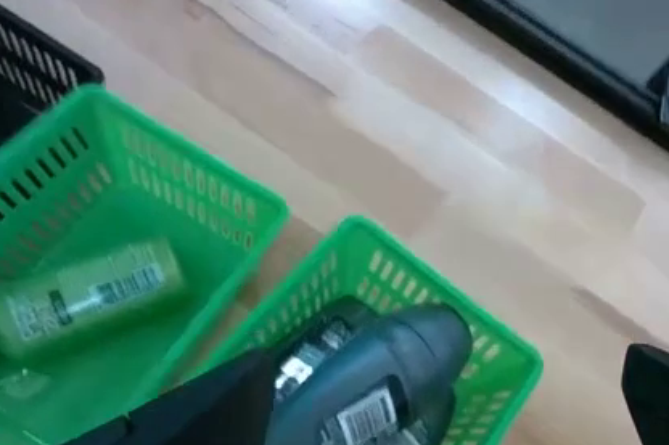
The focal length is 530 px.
**Which direction and how far sideways to align the fingertips with the green basket near (98, 182)? Reply in plain English.**
6.8 inches to the left, roughly.

**By how much, and which way, is the bottle near (45, 310) off to the side of the gripper? Reply in plain English.**
That's 6.7 inches to the left.

**What depth does the camera see the bottle near (45, 310) at? Reply in plain English.**
8.8 inches, roughly.

**gripper pushed 15 inches where it points... still short of the green basket near (98, 182)? Answer yes or no.**
no

